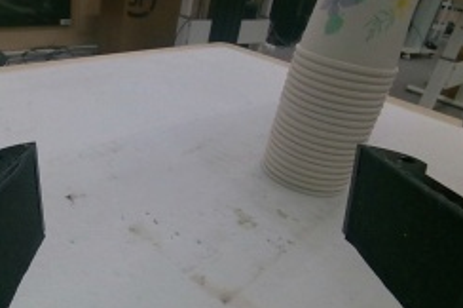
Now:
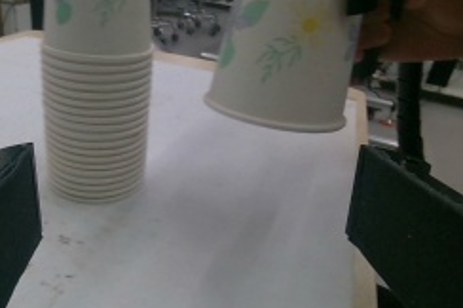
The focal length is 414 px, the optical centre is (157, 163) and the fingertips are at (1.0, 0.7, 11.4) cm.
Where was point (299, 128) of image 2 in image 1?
out of view
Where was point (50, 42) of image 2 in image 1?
[309, 47]
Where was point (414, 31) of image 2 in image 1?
out of view
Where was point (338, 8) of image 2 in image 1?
out of view
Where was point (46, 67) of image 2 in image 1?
[299, 68]
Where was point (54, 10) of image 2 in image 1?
[324, 21]
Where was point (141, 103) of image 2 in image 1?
[374, 115]
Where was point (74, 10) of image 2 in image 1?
[345, 24]
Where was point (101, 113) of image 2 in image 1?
[340, 115]
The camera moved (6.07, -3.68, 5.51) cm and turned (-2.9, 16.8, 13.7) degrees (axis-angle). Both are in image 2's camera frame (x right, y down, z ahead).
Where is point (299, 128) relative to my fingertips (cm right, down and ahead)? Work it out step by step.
Match in image 1: out of view, so can't triangulate
Estimated depth ≈ 18.3 cm
Right of the camera = (x - centre x) · depth / focal length = (299 - 157) · 18.3 / 414 = 6.3 cm
Down from the camera = (y - centre y) · depth / focal length = (128 - 163) · 18.3 / 414 = -1.5 cm
From the fingertips = (right, down, depth) - fingertips = (6.3, -1.5, 18.3) - (1.0, 0.7, 11.4) = (5.3, -2.2, 6.9) cm
Between the fingers? no
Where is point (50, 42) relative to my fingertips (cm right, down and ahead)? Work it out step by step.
Match in image 1: (309, 47)
Lens distortion: small
Corrected for the turn = (309, 47) rotated by (2.9, -16.8, -13.7) degrees = (151, 13)
Disparity in x = 151 - 50 = 101 px
Pixels from centre = 151 - 157 = -6 px
Depth = (focal length · move right - pixels from centre · move ahead) / disparity = (414 · 6.07 - (-6) · 5.51) / 101 = (2512.98 - (-33.06)) / 101 = 2546.04 / 101 = 25.2 cm
Right of the camera = (x - centre x) · depth / focal length = (50 - 157) · 25.2 / 414 = -6.5 cm
Down from the camera = (y - centre y) · depth / focal length = (42 - 163) · 25.2 / 414 = -7.4 cm
From the fingertips = (right, down, depth) - fingertips = (-6.5, -7.4, 25.2) - (1.0, 0.7, 11.4) = (-7.5, -8.1, 13.8) cm
Between the fingers? no
